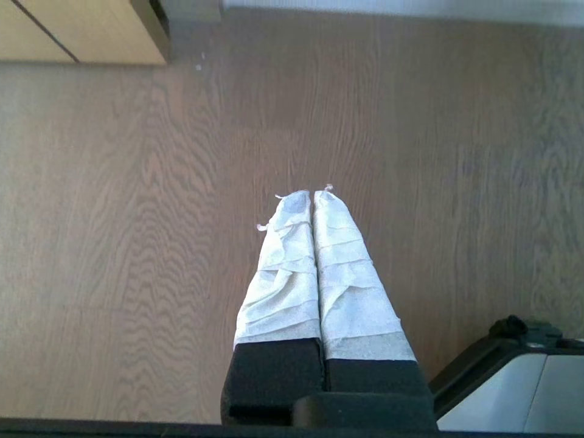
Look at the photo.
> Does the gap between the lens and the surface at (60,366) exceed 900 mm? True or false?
false
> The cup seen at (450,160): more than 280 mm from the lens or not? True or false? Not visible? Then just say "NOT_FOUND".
NOT_FOUND
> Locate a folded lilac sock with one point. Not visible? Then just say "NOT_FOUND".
NOT_FOUND
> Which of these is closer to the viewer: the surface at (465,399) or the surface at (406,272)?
the surface at (465,399)
